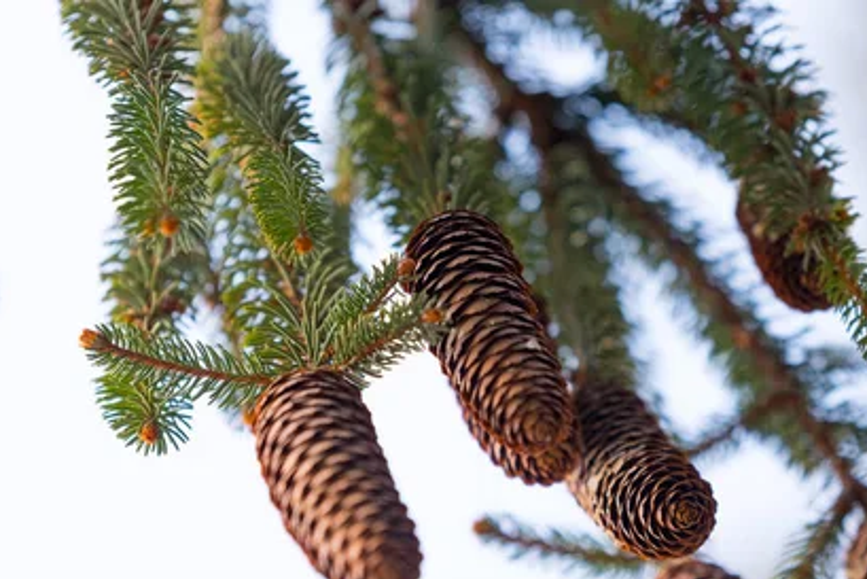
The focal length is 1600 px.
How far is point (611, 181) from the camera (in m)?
0.84
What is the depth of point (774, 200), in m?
0.68
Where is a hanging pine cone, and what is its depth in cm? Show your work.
Pixel: (490, 331)
Edge pixels: (439, 215), (543, 450)
Size in the image = √((543 - 439)² + (450 - 215)²) = 257 px
True size ≈ 9.6 cm
Depth = focal length · true size / size in the image = 1600 · 9.6 / 257 = 59.8 cm
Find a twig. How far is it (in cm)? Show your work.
Pixel: (675, 251)
Edge pixels: (463, 26), (865, 501)
Size in the image = √((865 - 463)² + (501 - 26)²) = 622 px
True size ≈ 32.3 cm
Depth = focal length · true size / size in the image = 1600 · 32.3 / 622 = 83.1 cm
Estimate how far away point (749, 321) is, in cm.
82.5
